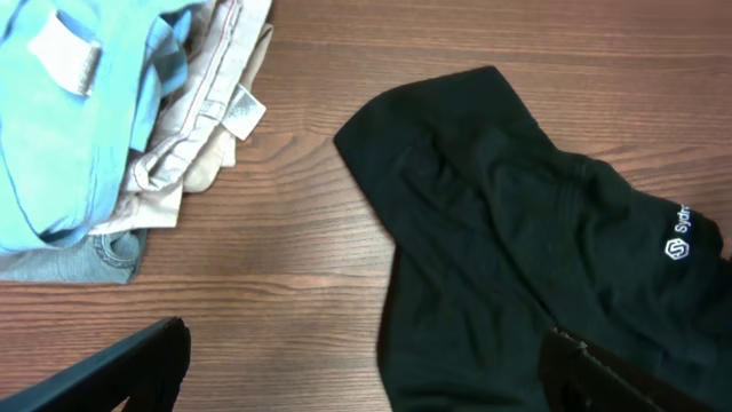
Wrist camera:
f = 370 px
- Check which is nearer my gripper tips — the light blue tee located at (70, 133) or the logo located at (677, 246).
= light blue tee
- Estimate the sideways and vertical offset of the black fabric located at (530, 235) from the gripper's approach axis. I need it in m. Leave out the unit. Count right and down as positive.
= (0.149, 0.100)
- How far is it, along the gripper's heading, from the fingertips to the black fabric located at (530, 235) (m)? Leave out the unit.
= 0.223
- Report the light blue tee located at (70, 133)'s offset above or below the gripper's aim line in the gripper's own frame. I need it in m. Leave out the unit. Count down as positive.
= -0.020
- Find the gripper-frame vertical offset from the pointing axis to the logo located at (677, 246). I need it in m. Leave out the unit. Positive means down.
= 0.110
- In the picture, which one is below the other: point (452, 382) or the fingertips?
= point (452, 382)
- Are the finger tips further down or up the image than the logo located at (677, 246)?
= down
